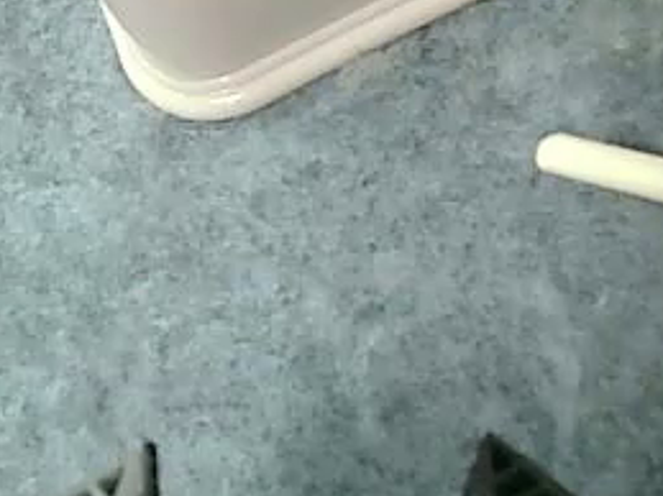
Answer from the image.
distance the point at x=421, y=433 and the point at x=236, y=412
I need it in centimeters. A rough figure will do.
3 cm

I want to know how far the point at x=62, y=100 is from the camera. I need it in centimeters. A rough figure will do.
19 cm

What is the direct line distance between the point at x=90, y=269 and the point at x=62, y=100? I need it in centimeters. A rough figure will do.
3 cm

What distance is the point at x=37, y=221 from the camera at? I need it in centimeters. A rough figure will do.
18 cm

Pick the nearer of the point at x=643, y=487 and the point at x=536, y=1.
the point at x=643, y=487

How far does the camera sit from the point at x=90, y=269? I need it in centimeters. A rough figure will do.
17 cm

